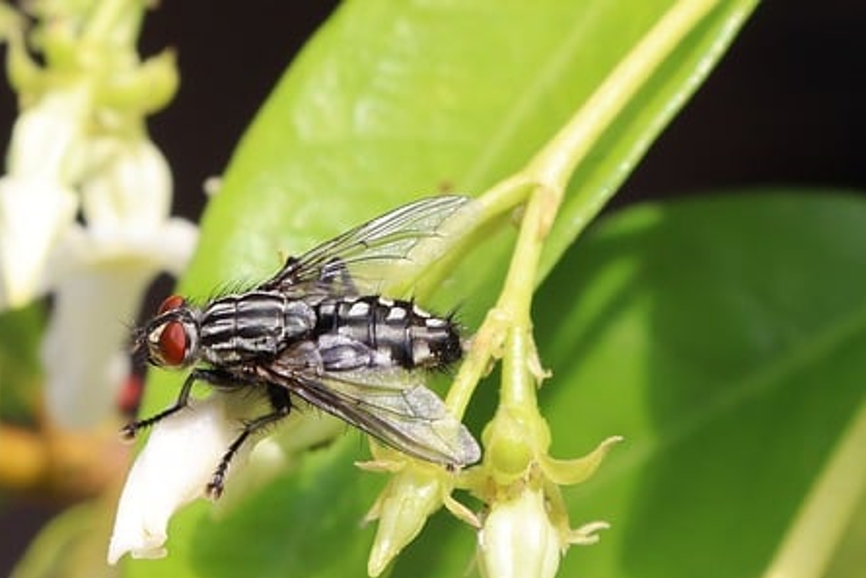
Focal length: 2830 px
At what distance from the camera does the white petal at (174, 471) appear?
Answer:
0.099 metres
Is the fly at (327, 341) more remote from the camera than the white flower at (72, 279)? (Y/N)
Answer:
N
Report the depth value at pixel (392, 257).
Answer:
0.104 metres
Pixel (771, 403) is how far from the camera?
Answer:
0.129 metres
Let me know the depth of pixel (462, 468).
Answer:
0.094 metres
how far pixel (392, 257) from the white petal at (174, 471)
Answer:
0.012 metres
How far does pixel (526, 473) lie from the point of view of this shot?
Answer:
0.095 metres
